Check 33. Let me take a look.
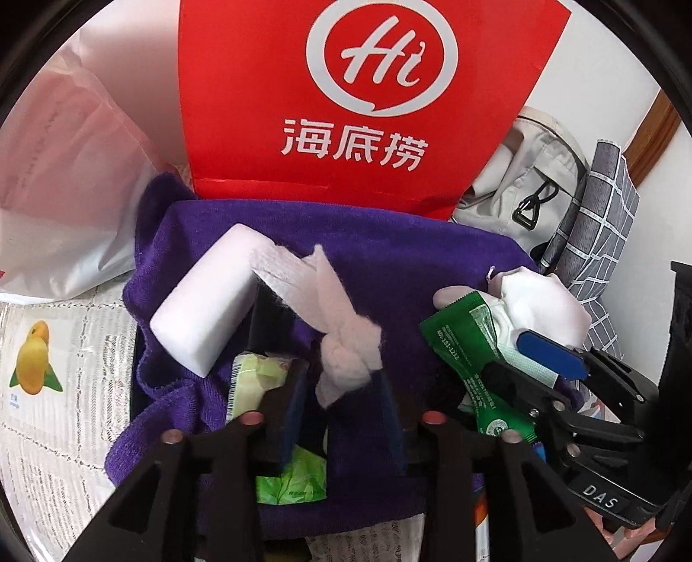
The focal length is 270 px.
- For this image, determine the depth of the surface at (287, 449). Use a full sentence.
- The surface at (287, 449) appears at a camera distance of 7.4 cm.
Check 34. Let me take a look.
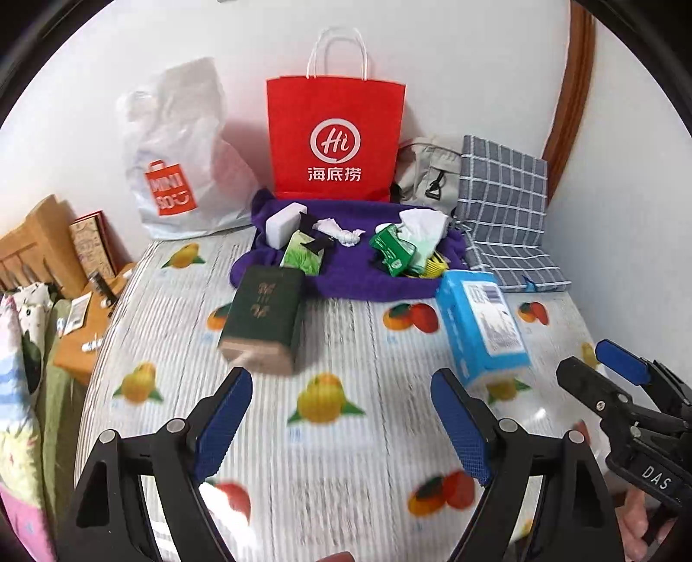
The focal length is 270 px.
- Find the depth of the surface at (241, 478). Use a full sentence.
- Seen from the camera, the surface at (241, 478) lies at a depth of 21.7 cm.
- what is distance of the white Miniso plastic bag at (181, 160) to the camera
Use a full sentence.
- From the viewpoint of this photo, the white Miniso plastic bag at (181, 160) is 30.1 cm away.
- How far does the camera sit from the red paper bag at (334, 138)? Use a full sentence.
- The red paper bag at (334, 138) appears at a camera distance of 39.0 cm.
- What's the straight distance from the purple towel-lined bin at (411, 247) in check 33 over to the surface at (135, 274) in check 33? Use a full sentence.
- The estimated distance from the surface at (135, 274) in check 33 to the purple towel-lined bin at (411, 247) in check 33 is 21.6 cm.
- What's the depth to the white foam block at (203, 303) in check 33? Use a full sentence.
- The distance from the camera to the white foam block at (203, 303) in check 33 is 11.2 cm.
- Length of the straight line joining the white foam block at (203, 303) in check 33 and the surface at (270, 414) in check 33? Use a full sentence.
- The distance separating the white foam block at (203, 303) in check 33 and the surface at (270, 414) in check 33 is roughly 6.2 cm.
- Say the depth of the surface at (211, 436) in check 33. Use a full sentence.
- The surface at (211, 436) in check 33 lies at roughly 7.2 cm from the camera.
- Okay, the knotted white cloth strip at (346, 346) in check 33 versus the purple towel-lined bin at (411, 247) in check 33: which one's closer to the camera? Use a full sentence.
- Out of the knotted white cloth strip at (346, 346) in check 33 and the purple towel-lined bin at (411, 247) in check 33, closest to the camera is the knotted white cloth strip.
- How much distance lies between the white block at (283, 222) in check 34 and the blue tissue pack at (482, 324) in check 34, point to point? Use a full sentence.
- distance from the white block at (283, 222) in check 34 to the blue tissue pack at (482, 324) in check 34 is roughly 32.1 cm
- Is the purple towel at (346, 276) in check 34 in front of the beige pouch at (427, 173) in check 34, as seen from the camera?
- yes
